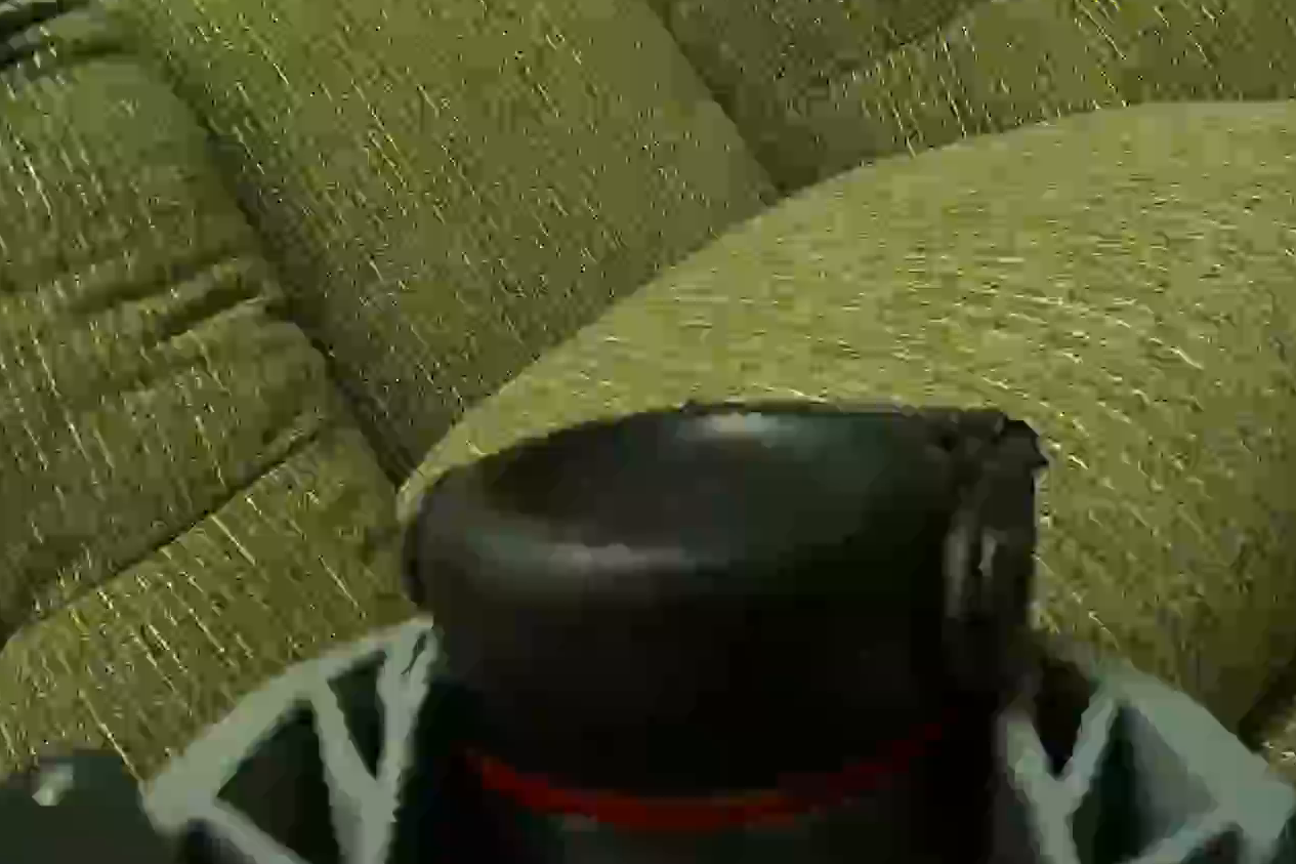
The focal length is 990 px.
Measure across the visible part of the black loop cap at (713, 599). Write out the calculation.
Real size ≈ 5.7 cm
Endpoints: (427, 609), (1029, 588)
Size in the image = sqrt((1029 - 427)^2 + (609 - 588)^2) = 602 px
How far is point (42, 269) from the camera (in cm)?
40.4
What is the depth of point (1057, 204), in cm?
30.4
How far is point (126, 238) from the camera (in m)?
0.426
